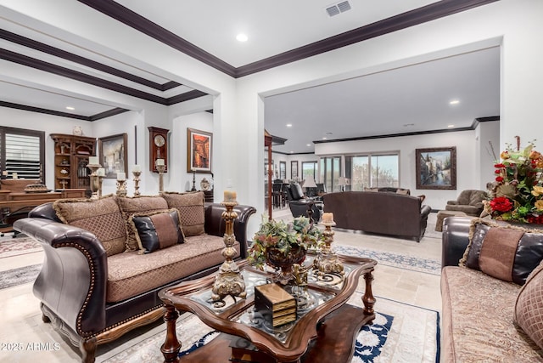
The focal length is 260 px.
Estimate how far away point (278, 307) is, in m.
1.189
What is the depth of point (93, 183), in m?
2.738
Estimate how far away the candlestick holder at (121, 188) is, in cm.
263.6
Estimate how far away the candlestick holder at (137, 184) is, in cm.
293.2
